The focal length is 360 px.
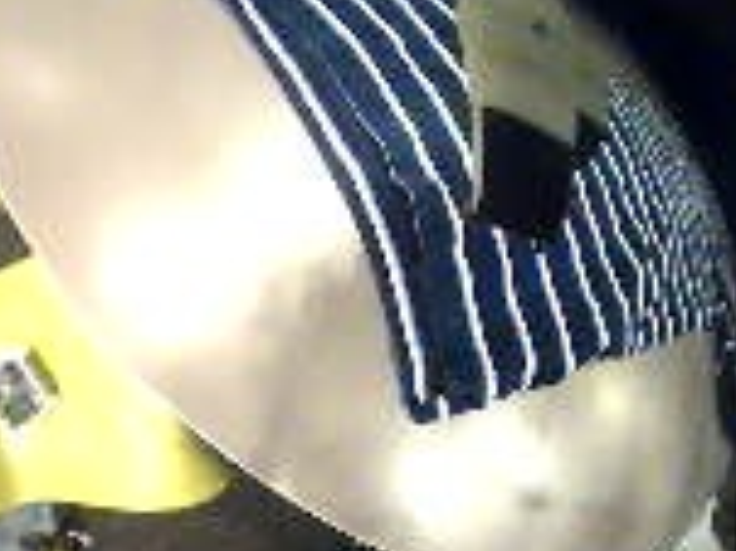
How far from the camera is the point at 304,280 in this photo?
21.8cm

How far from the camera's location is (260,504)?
92.4 centimetres

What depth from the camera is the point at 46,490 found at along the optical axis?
0.419 metres

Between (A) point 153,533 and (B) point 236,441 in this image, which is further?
(A) point 153,533

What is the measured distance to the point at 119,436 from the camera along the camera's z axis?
0.463 metres

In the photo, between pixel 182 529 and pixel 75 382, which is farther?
pixel 182 529

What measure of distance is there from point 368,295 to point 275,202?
0.230 ft

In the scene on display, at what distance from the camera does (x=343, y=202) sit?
8.81 inches

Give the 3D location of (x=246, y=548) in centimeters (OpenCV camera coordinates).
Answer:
(-28.0, 81.4, 90.5)

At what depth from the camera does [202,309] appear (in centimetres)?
20.8

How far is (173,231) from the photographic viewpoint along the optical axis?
20.9cm

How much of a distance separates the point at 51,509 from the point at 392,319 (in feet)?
3.763

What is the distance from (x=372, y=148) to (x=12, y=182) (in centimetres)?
23.9

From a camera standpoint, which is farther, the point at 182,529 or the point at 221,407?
the point at 182,529

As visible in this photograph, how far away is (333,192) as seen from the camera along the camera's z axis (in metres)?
0.223

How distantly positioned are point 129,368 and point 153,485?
421 mm

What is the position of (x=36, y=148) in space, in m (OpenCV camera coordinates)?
(-0.201, -0.115, 0.199)

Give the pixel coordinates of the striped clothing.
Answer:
[406, 129]
